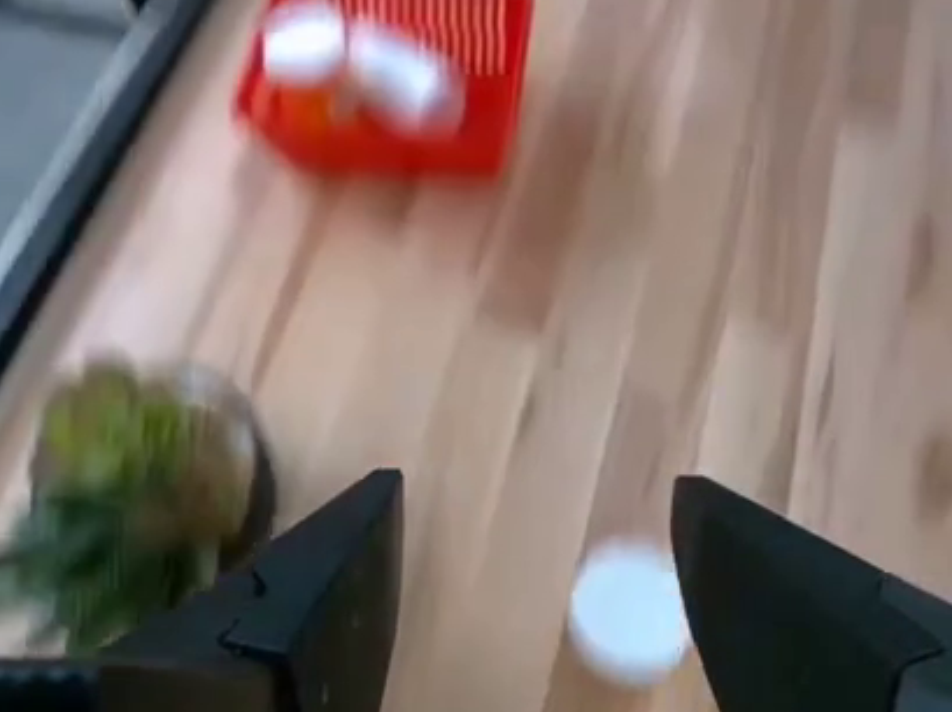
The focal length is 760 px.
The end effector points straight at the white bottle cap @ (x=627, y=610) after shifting 4.3 centimetres right and 11.5 centimetres down.
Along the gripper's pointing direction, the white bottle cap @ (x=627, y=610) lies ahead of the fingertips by 13.2 centimetres.
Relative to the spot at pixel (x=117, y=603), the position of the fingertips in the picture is higher.
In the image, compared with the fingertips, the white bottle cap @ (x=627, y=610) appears lower.
